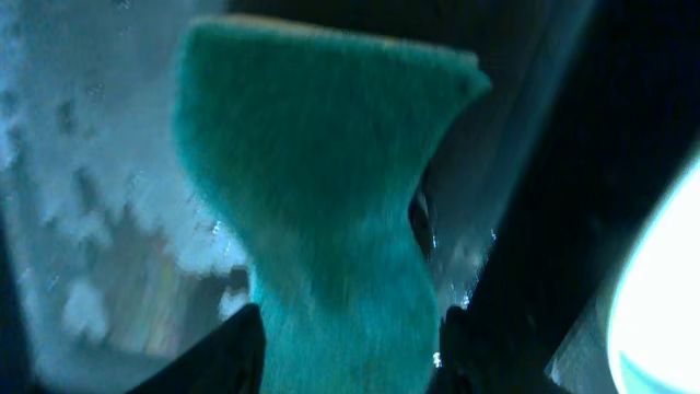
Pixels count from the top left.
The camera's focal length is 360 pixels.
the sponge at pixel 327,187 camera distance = 8.9 cm
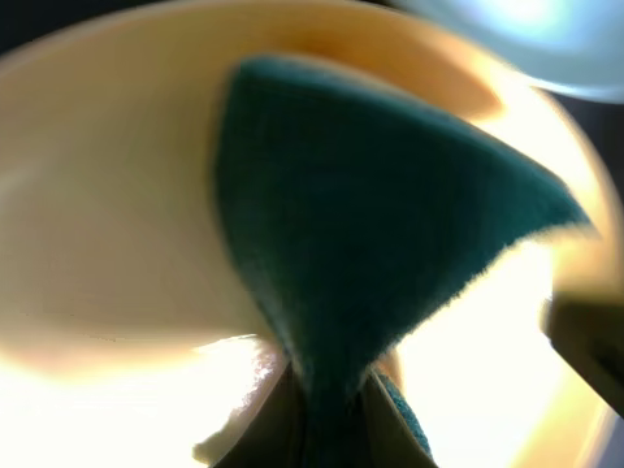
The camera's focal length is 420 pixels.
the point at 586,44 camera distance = 10.6 cm
